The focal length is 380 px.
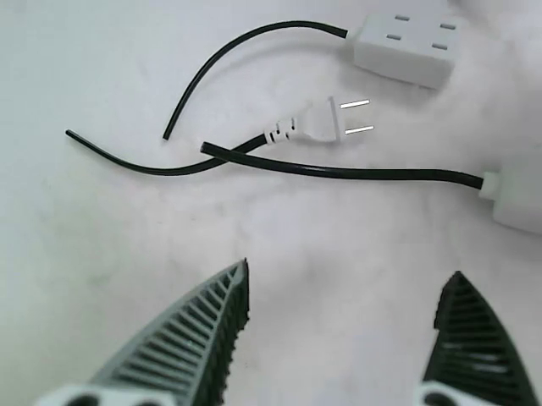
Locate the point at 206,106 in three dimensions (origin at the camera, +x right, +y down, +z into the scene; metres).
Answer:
(-0.028, -0.047, 0.193)

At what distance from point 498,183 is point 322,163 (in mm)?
72

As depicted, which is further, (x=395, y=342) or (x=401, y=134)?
(x=401, y=134)

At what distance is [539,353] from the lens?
14.3 centimetres

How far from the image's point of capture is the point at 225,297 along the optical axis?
0.358 feet

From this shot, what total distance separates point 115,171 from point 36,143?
50mm

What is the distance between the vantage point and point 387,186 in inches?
6.59

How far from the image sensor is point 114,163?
0.192 meters

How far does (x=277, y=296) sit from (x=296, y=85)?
0.101 m

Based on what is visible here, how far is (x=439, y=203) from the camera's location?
0.532 feet

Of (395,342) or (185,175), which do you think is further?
(185,175)

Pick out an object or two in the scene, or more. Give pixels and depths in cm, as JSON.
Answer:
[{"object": "loose plug", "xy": [318, 126], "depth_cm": 16.9}, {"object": "outlet socket", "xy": [405, 49], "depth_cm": 16.8}]

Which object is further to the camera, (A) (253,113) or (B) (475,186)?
(A) (253,113)

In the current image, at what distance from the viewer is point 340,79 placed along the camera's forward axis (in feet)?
0.611

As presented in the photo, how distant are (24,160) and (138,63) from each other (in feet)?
0.256

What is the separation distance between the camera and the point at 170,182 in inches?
7.25

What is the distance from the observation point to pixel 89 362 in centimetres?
16.8

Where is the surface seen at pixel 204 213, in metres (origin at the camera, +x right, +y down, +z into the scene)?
(-0.027, 0.007, 0.177)
